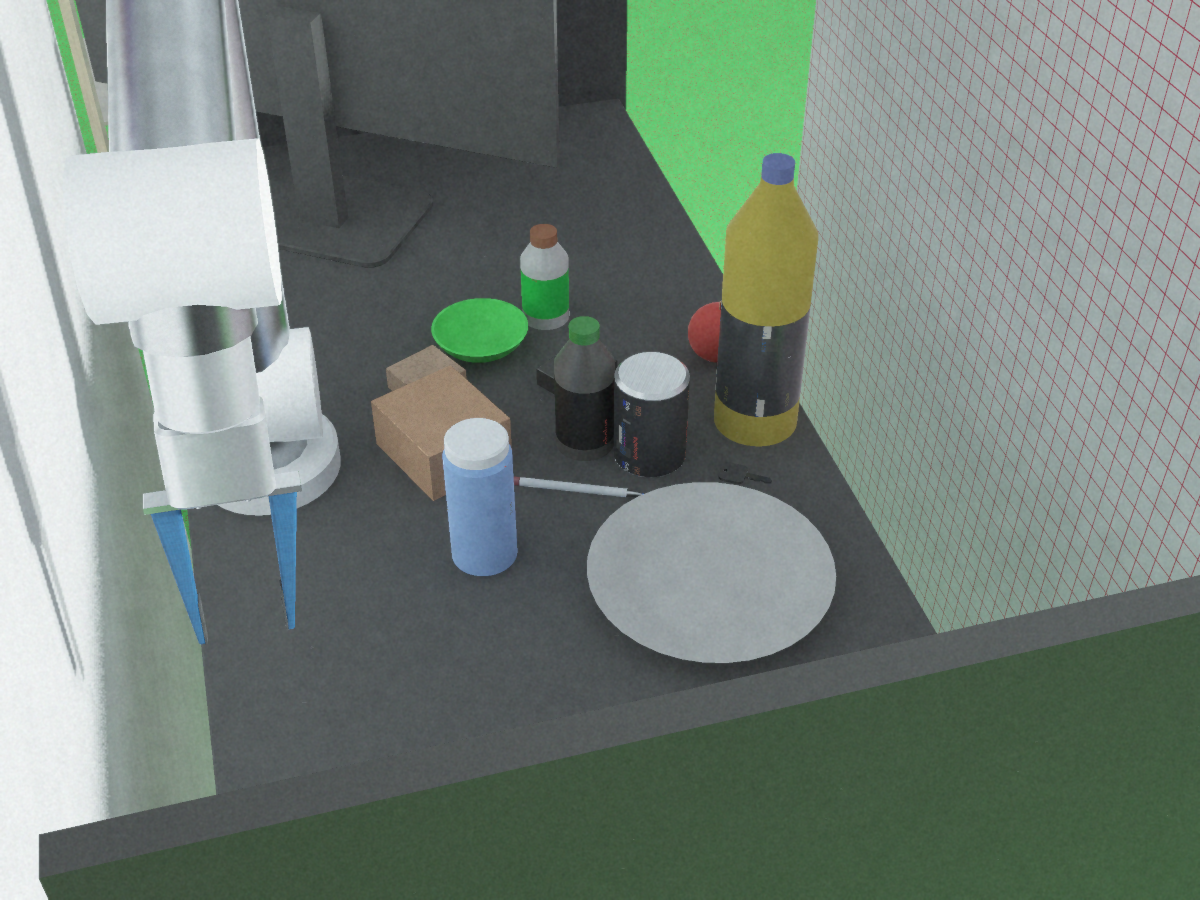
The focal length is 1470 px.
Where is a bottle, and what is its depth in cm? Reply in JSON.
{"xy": [584, 393], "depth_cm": 144.9}
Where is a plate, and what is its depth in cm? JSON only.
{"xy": [711, 572], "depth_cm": 138.6}
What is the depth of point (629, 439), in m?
1.459
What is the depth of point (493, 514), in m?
1.331
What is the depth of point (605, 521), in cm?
141.0
